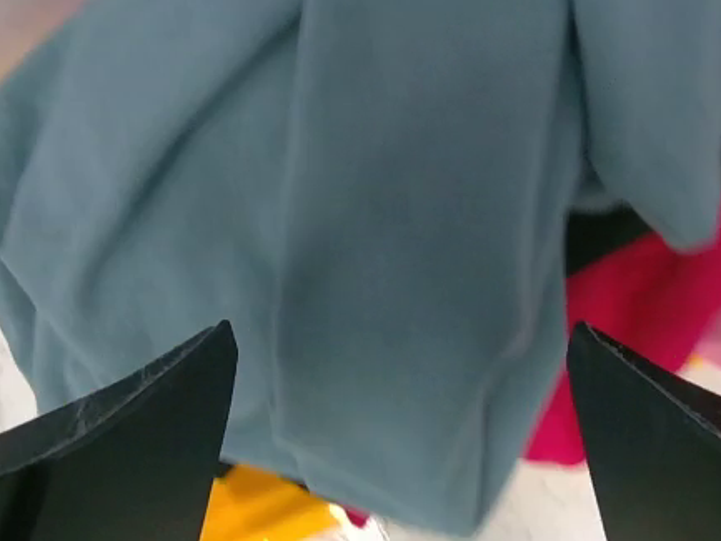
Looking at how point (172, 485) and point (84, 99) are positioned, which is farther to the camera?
point (84, 99)

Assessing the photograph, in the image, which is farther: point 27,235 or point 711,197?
point 27,235

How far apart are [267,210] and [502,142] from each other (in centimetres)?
5.9

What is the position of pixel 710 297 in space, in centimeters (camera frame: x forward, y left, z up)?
(19.3, -10.8, -0.8)

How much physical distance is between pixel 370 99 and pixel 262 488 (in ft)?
0.716

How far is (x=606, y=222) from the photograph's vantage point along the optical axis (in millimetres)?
183

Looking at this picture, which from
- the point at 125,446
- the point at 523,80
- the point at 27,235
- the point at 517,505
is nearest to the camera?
the point at 125,446

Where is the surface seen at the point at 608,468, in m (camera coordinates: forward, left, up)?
(0.119, -0.046, -0.037)

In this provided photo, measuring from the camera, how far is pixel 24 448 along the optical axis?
86 mm

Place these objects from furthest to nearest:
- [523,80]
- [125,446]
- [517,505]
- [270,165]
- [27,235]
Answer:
[517,505] → [27,235] → [270,165] → [523,80] → [125,446]

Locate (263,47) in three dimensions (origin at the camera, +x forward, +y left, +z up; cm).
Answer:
(15.2, 2.2, 5.2)

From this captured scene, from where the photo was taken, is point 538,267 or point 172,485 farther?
point 538,267

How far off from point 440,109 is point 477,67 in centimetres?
1.2

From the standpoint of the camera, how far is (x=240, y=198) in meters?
0.163

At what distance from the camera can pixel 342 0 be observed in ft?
0.447

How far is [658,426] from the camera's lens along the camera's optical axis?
0.094m

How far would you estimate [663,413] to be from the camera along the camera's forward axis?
0.093 meters

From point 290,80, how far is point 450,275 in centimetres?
5.9

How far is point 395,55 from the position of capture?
0.451ft

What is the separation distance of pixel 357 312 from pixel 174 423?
52 mm

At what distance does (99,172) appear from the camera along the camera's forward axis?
16.6 centimetres

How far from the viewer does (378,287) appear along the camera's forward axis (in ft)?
0.496

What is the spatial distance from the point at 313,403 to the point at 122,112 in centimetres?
8.5
